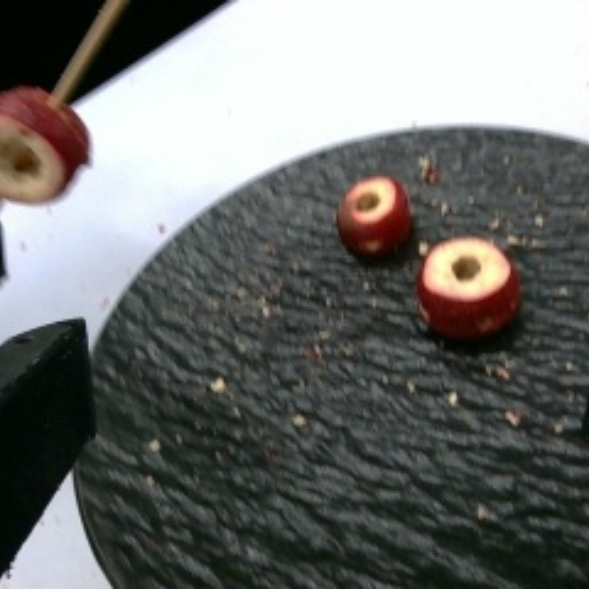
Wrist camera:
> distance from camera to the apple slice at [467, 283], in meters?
0.158 meters
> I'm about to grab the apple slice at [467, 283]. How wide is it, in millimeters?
29 millimeters
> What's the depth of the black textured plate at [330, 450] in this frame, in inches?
6.2 inches
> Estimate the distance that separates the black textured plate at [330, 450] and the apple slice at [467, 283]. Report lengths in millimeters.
64 millimeters
